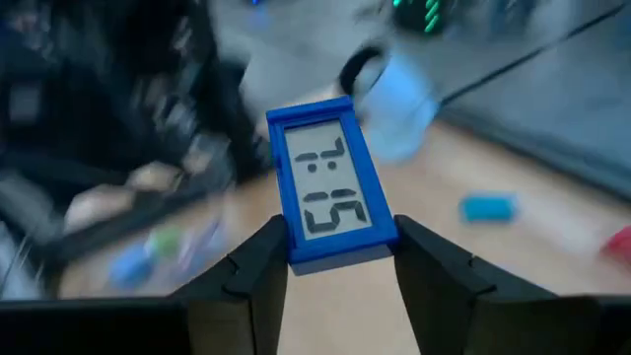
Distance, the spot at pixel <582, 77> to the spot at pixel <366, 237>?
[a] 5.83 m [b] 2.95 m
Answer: [b]
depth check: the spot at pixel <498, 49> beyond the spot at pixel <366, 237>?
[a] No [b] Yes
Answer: [b]
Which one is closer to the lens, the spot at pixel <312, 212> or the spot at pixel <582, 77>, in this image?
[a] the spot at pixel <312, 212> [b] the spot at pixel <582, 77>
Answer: [a]
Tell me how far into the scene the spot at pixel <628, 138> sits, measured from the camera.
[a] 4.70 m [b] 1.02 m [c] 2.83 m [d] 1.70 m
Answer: [d]
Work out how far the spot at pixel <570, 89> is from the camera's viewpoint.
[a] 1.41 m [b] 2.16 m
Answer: [b]
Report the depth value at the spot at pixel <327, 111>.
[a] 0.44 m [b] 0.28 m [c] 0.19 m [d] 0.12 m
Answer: [d]
